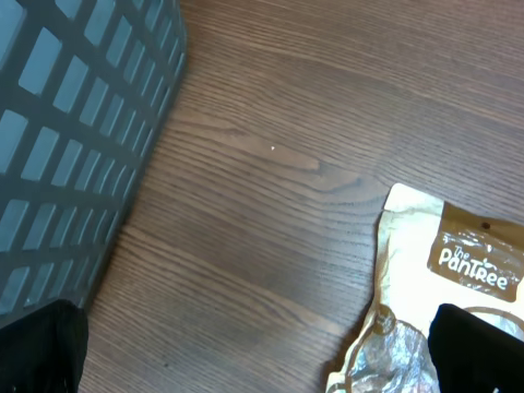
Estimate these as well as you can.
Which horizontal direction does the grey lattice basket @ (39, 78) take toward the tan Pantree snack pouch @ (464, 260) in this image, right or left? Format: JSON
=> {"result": "right"}
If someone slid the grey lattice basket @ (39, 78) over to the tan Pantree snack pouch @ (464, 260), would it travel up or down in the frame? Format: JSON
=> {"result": "down"}
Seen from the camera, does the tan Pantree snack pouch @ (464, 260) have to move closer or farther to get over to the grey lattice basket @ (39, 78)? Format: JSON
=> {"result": "closer"}
